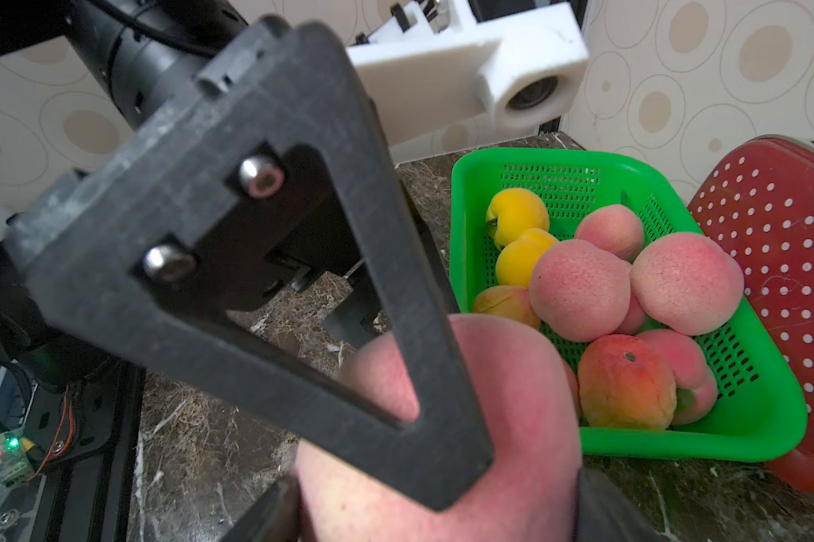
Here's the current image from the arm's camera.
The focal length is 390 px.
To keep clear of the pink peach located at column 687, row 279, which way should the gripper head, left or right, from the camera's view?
left
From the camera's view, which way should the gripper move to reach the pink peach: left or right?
right
